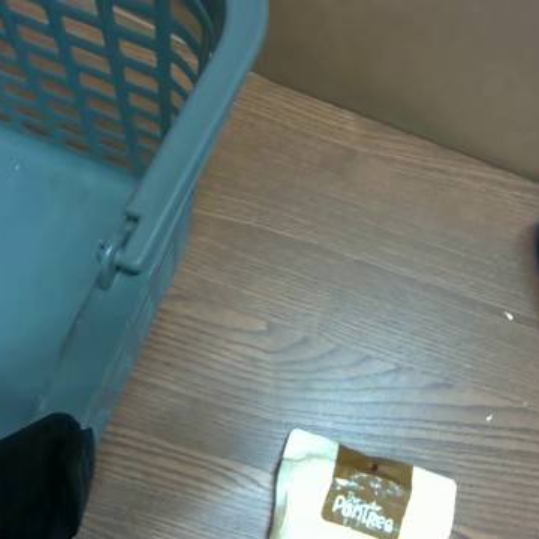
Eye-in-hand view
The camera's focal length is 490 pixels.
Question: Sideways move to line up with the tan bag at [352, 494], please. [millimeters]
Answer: right: 27

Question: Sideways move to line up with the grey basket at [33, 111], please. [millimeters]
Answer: left: 243

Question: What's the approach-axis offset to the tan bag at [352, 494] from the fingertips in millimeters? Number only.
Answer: 213

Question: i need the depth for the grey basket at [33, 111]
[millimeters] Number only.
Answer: 409

